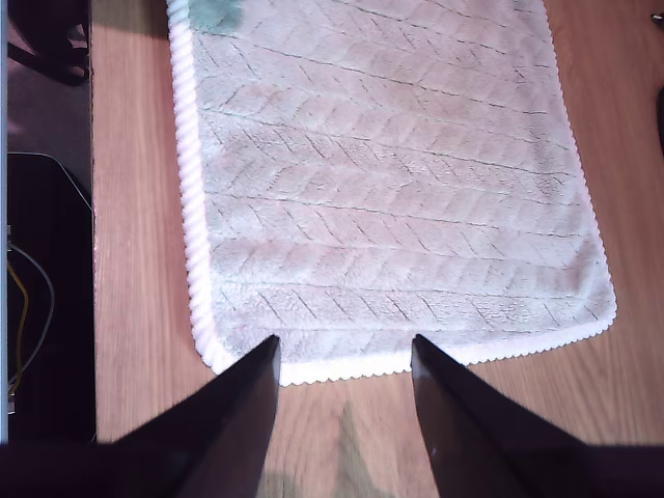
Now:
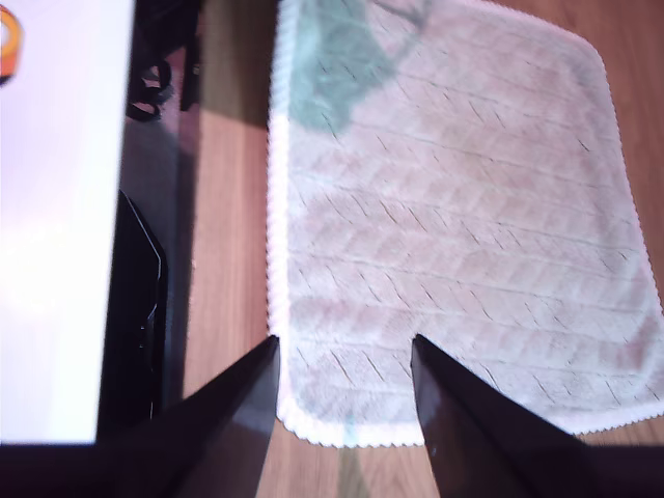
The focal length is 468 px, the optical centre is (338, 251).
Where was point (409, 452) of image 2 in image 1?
[346, 386]
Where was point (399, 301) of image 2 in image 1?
[331, 237]
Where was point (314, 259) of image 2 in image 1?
[235, 200]
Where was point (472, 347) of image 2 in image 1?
[408, 278]
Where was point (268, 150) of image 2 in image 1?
[172, 87]
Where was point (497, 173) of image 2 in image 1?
[429, 102]
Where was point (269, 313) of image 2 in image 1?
[187, 258]
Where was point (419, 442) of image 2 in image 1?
[356, 375]
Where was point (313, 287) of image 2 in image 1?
[236, 229]
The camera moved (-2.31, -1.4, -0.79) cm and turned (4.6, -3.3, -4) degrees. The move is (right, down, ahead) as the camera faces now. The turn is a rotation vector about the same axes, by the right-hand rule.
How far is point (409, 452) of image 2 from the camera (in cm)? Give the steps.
Match in image 1: (346, 386)
Lens distortion: small
Without the rotation = (346, 386) rotated by (-4.6, 3.3, 4) degrees = (363, 429)
Shift in x = 363 - 409 = -46 px
Pixels from centre = 363 - 338 = 25 px
Depth = (focal length · move right - pixels from centre · move ahead) / shift = (468 · (-2.31) - 25 · (-0.79)) / (-46) = (-1081.08 - (-19.75)) / (-46) = -1061.33 / (-46) = 23.1 cm
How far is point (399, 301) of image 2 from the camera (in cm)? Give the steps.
Match in image 1: (331, 237)
Lens distortion: small
Without the rotation = (331, 237) rotated by (-4.6, 3.3, 4) degrees = (358, 275)
Shift in x = 358 - 399 = -41 px
Pixels from centre = 358 - 338 = 20 px
Depth = (focal length · move right - pixels from centre · move ahead) / shift = (468 · (-2.31) - 20 · (-0.79)) / (-41) = (-1081.08 - (-15.8)) / (-41) = -1065.28 / (-41) = 26.0 cm
